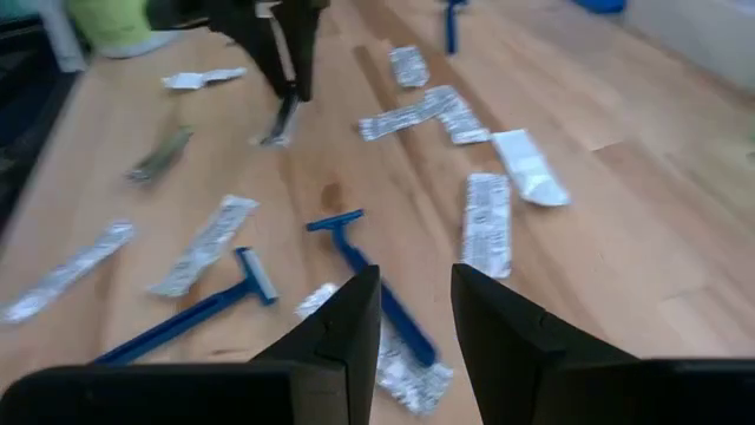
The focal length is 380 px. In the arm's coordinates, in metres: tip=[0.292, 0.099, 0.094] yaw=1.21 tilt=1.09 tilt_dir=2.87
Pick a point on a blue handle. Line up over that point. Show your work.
Blue handle: pixel (216, 302)
Going straight down, the gripper lands at: (440, 392)
Gap right in the picture ~ -0.131 m
Gap up in the picture ~ 0.054 m
Picture right, in the arm's axes = (cos(yaw), sin(yaw)) = (cos(1.21), sin(1.21)) = (0.353, 0.936)
Picture up, in the arm's axes = (-sin(yaw), cos(yaw)) = (-0.936, 0.353)
Move = gap right * picture right + gap up * picture up = -0.131 * (0.353, 0.936) + 0.054 * (-0.936, 0.353) = (-0.097, -0.104) m
New position = tip + move = (0.292, 0.099) + (-0.097, -0.104) = (0.195, -0.005) m
Distance to move = sqrt((-0.097)**2 + (-0.104)**2) = 0.142 m
Lined up already (within 0.02 m)? 0.142 >= 0.02, so no
